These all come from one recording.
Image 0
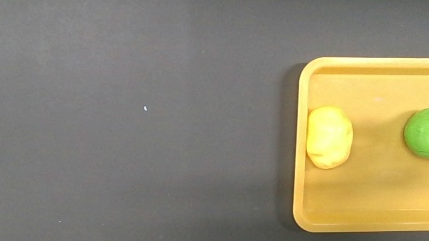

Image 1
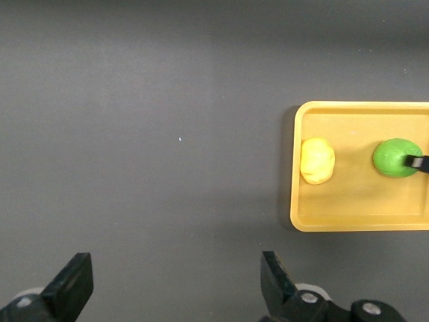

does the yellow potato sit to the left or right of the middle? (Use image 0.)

right

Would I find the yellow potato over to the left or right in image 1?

right

